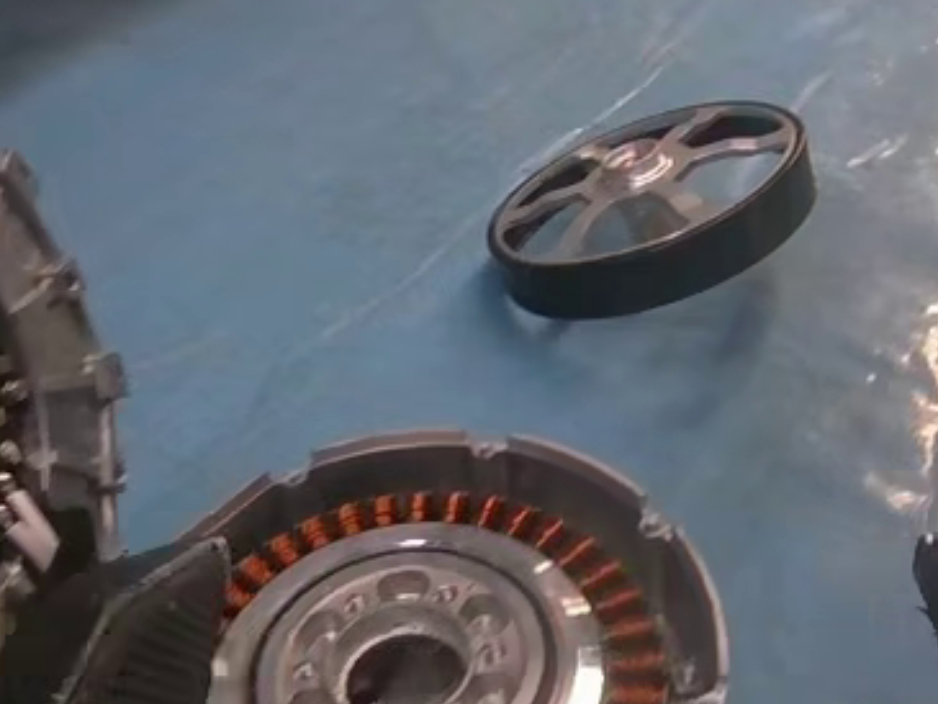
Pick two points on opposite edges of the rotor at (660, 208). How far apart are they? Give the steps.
Physical size ≈ 7.9 cm
Edges: (496, 263), (811, 159)
Size in pixels = sqrt((811 - 496)^2 + (263 - 159)^2) = 332 px
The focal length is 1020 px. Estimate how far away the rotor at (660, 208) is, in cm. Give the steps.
Depth = focal length * physical size / size in pixels = 1020 * 7.9 / 332 = 24.3 cm
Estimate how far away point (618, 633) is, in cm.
15.1
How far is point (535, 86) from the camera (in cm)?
36.9
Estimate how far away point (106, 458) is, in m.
0.162
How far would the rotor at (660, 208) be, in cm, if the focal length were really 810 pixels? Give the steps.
Depth = focal length * physical size / size in pixels = 810 * 7.9 / 332 = 19.3 cm
